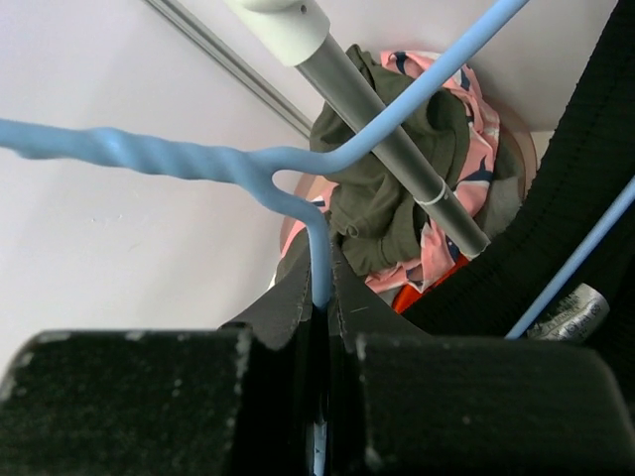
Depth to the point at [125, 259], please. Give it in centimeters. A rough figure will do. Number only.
68

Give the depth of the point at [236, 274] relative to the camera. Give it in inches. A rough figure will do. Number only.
33

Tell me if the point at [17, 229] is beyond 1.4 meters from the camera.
Nope

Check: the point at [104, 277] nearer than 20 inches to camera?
Nope

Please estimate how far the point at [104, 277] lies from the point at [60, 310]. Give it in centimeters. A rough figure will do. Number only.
8

